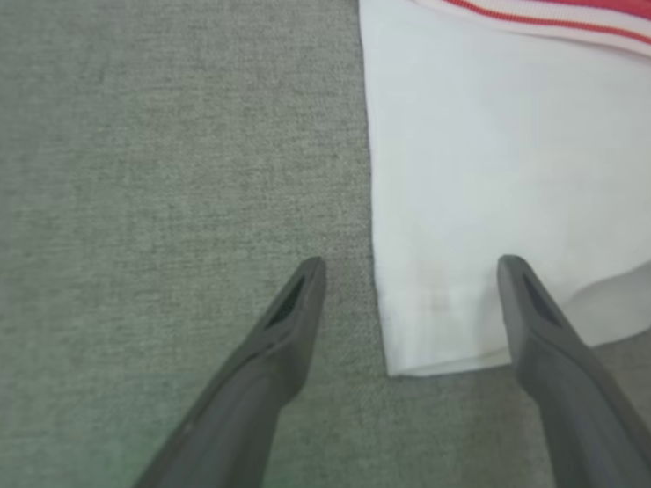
Can you tell how far the surface at x=452, y=76 is from the camera, in cm?
Answer: 13.2 cm, roughly.
From this vantage point, how far off is the white sleeve at x=546, y=168, in cm?
Answer: About 11.6 cm.
Quick one: the surface at x=20, y=32 nearer the lens than the surface at x=55, y=252? Return a boolean.
Answer: false
between the surface at x=511, y=102 and the surface at x=618, y=236 which is further from camera
Answer: It's the surface at x=511, y=102.
What's the camera's distance to the surface at x=586, y=72, in cm?
Answer: Roughly 12.5 cm from the viewpoint.
Check whether the distance from the camera to the surface at x=317, y=448 exceeds 15 cm. Return a boolean.
Answer: false
